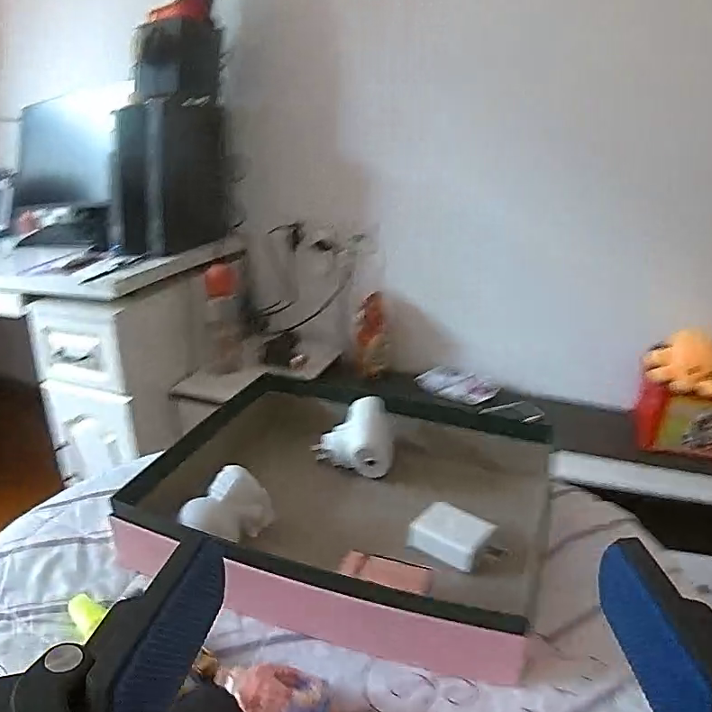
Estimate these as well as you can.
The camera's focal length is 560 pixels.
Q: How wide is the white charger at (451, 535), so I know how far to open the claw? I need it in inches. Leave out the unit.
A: 2.2
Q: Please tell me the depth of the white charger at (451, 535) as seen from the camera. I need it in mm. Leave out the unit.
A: 374
